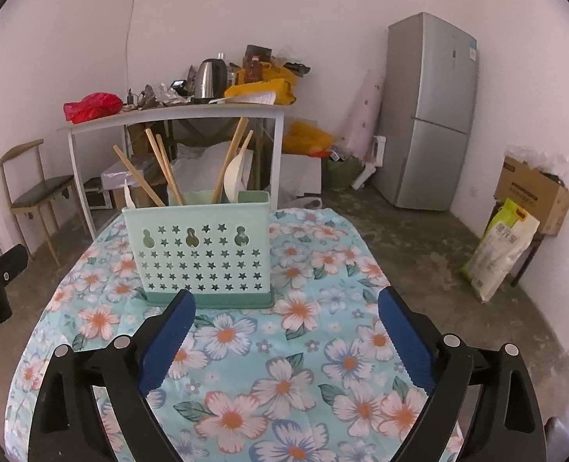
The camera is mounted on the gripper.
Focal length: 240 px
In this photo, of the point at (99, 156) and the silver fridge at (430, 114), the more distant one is the point at (99, 156).
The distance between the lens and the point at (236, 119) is 165 cm.
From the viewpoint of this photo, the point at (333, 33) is 152 cm away.
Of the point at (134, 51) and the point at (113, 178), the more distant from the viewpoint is the point at (134, 51).
